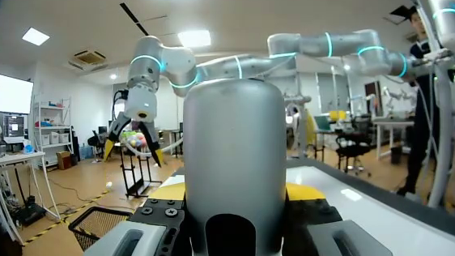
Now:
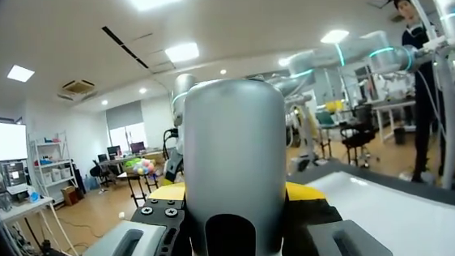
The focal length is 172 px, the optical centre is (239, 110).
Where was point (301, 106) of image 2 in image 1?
[300, 107]
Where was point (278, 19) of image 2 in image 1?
[292, 20]
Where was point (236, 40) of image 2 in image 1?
[249, 34]
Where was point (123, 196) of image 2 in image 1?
[114, 168]
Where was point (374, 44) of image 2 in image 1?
[364, 40]
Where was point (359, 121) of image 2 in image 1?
[356, 132]
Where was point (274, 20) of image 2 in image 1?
[287, 20]
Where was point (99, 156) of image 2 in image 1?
[100, 128]
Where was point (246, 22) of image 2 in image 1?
[259, 17]
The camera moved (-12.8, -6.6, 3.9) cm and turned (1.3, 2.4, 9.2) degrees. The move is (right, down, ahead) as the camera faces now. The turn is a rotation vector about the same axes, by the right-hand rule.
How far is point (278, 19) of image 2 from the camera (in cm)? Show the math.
Same point in image 1: (292, 20)
Lens distortion: too large to triangulate
Depth by eye ≈ 266.8 cm
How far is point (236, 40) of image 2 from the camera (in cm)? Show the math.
Same point in image 1: (249, 34)
Lens distortion: too large to triangulate
Depth by eye ≈ 317.7 cm
